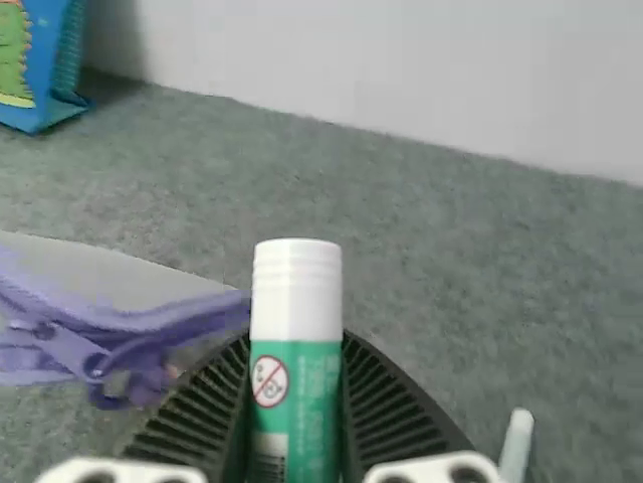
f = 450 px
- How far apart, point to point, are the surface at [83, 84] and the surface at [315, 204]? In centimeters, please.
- Roughly 33.4 centimeters in a straight line.
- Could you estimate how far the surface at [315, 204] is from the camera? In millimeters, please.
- About 398 millimeters from the camera.
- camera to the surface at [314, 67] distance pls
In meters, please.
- It's 0.477 meters away.
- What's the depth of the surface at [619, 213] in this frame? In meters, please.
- Approximately 0.406 meters.
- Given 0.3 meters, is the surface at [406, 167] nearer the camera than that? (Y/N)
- N.
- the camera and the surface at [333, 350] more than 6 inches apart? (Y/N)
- N.
